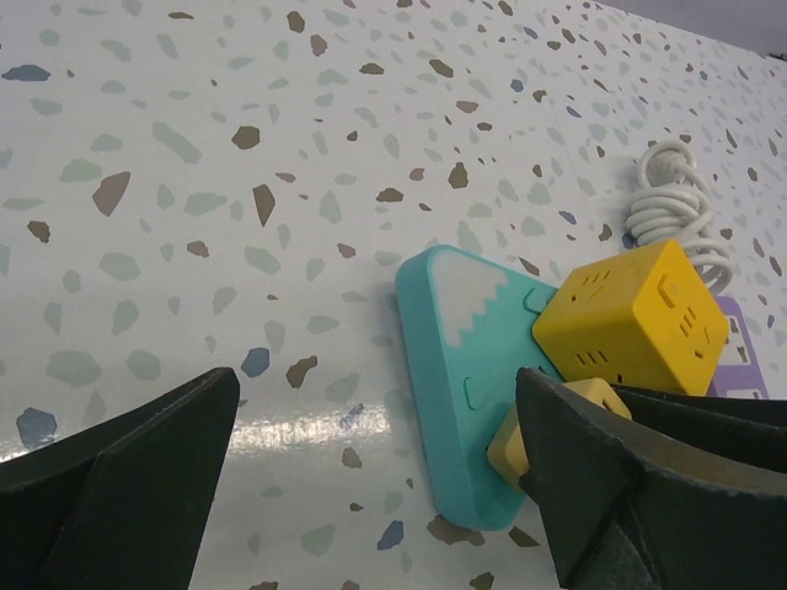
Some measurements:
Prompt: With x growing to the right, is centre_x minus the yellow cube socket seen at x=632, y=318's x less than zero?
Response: yes

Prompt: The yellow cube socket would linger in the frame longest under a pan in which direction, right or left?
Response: right

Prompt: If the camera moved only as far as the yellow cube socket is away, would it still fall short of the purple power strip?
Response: yes

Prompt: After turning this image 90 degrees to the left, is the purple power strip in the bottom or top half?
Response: top

